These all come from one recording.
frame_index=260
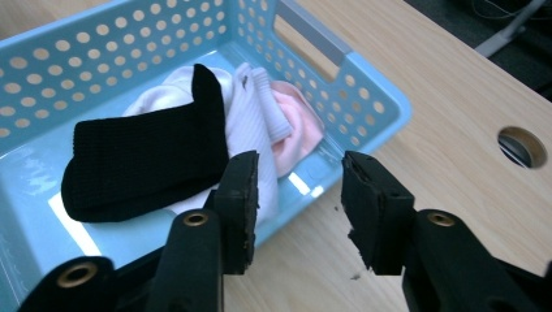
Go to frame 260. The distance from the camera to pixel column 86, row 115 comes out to 25.7cm.
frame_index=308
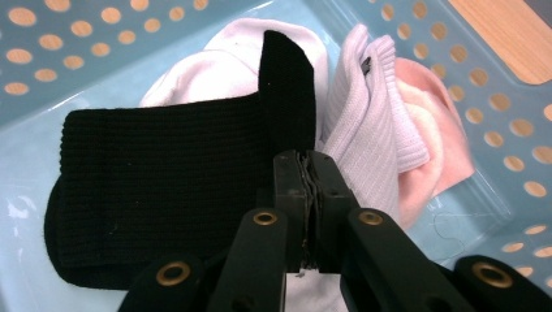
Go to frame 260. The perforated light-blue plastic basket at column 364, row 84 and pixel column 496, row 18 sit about 166.3cm from each other.
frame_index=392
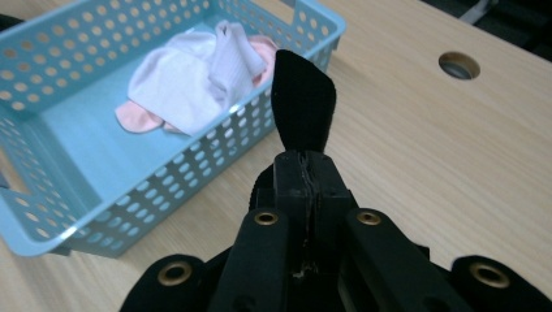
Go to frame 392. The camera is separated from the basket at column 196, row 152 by 21.4cm.
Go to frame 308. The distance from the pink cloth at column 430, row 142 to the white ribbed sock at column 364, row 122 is 5.2cm.
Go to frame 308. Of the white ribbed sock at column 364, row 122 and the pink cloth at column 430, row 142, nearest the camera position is the white ribbed sock.
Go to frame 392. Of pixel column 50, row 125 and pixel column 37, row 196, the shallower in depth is pixel column 37, row 196.
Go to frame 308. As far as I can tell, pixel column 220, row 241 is 10.5cm from the camera.
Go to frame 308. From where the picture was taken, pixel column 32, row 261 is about 14.2cm away.
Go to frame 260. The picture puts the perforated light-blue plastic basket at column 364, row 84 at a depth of 20.4cm.
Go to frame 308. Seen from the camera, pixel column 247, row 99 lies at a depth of 14.0cm.
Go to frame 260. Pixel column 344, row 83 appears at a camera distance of 22.0cm.
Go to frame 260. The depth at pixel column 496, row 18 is 137.0cm.
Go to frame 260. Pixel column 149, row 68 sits 26.8cm from the camera.
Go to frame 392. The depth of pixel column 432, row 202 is 26.2cm.
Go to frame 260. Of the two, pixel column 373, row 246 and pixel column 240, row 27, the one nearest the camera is pixel column 373, row 246.
